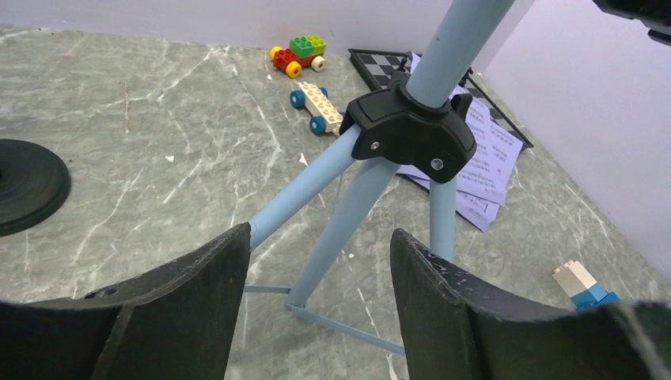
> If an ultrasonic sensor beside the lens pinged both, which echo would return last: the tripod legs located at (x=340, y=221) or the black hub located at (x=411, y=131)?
the tripod legs
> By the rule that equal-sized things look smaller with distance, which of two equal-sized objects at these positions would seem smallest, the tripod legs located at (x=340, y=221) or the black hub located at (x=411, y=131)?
the tripod legs
